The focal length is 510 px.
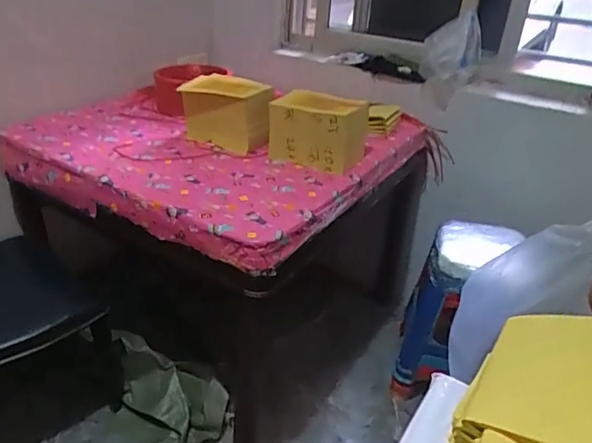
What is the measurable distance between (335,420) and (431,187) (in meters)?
0.990

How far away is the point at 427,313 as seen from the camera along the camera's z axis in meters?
1.659

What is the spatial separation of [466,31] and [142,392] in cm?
160.1

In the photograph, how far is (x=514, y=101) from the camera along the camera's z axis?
1.721 m

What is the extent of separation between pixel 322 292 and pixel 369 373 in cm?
38.2

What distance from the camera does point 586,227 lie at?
1067 mm

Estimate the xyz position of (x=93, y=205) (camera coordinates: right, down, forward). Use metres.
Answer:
(-0.553, -0.043, 1.362)

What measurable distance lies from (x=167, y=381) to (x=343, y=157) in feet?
3.051

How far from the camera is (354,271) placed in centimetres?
210.3

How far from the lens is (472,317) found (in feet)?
4.417

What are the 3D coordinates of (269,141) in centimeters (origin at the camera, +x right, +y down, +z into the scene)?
(-8.1, -24.3, 152.6)

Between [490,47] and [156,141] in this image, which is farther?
[490,47]

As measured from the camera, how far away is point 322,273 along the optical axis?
6.825 ft

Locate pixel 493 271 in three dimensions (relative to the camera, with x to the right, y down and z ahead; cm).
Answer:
(48.1, 12.2, 125.0)

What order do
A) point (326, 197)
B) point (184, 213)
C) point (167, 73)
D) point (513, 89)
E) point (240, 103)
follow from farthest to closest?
point (167, 73) > point (513, 89) > point (240, 103) > point (326, 197) > point (184, 213)

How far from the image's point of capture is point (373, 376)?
1.920 meters

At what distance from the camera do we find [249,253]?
43.10 inches

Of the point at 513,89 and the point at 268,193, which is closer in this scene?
the point at 268,193

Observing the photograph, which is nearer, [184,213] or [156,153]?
[184,213]

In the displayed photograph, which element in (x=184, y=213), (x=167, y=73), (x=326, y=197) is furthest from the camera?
(x=167, y=73)

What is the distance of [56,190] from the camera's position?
1432mm

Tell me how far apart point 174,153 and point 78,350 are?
0.785 m

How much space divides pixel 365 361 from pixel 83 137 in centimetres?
133.7
